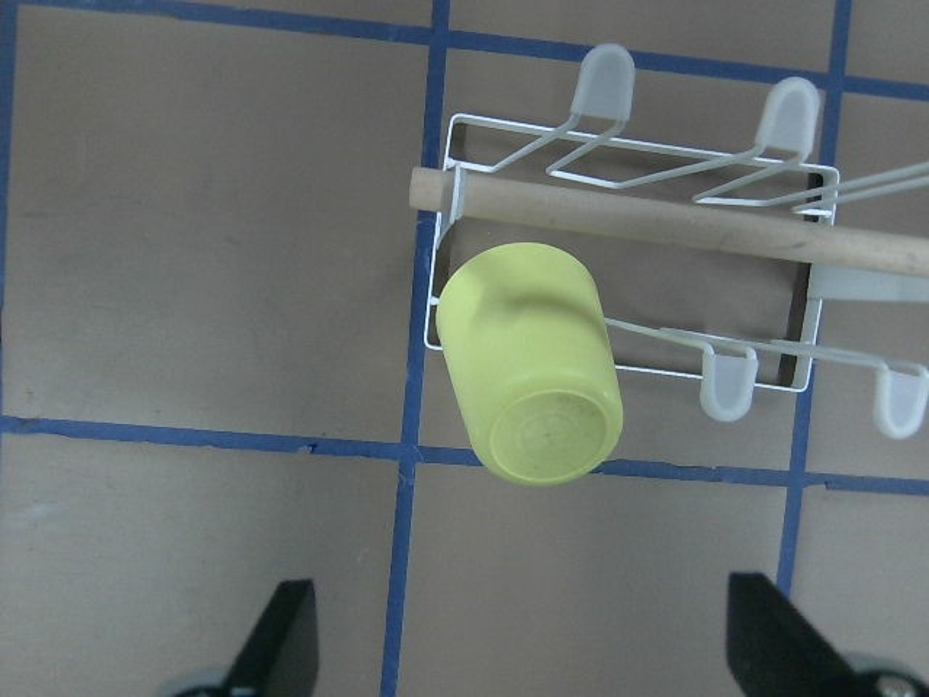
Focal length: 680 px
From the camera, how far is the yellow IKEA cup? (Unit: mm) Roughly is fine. Roughly 249 mm
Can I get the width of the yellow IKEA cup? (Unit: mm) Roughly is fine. Roughly 63 mm
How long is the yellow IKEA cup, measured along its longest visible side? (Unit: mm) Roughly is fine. Roughly 102 mm
